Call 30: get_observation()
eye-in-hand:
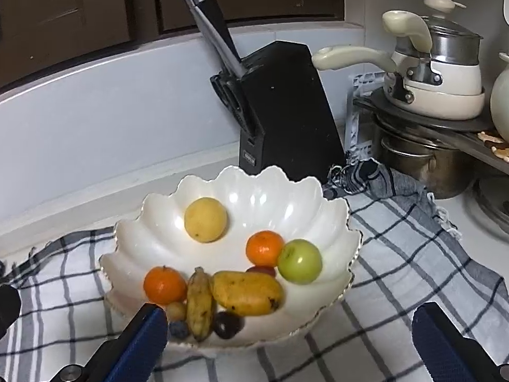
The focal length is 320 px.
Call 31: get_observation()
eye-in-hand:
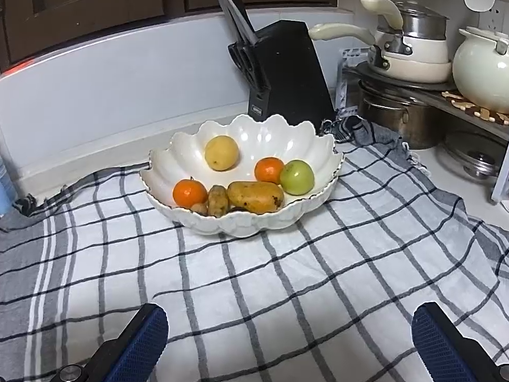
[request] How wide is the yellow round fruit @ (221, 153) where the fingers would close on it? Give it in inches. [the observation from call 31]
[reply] 2.3
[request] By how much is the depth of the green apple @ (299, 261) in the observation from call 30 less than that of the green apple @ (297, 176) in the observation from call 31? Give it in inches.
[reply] 4.1
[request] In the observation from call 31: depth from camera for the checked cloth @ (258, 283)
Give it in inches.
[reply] 13.7
